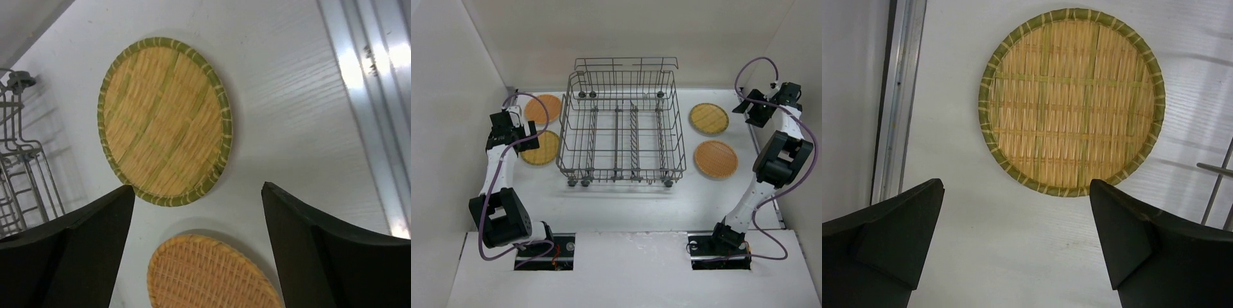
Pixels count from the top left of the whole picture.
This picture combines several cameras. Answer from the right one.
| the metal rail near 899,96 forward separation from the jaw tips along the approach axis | 17.3 cm |
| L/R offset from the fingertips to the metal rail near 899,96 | 15.4 cm to the left |
